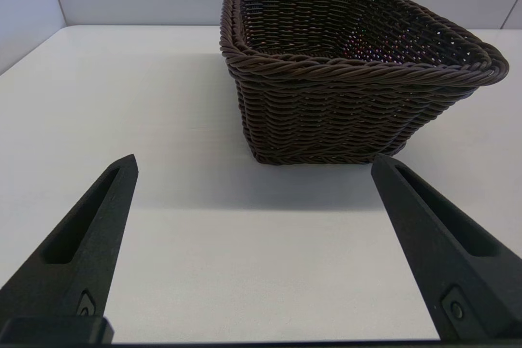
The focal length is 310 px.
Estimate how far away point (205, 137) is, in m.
0.32
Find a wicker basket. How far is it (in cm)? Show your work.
Pixel: (352, 68)
Edge pixels: (236, 82), (496, 82)
Size in the image = 496 − 236 = 260 px
True size ≈ 16.9 cm
Depth = focal length × true size / size in the image = 310 × 16.9 / 260 = 20.1 cm
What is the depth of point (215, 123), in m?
0.34
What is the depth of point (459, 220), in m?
0.08
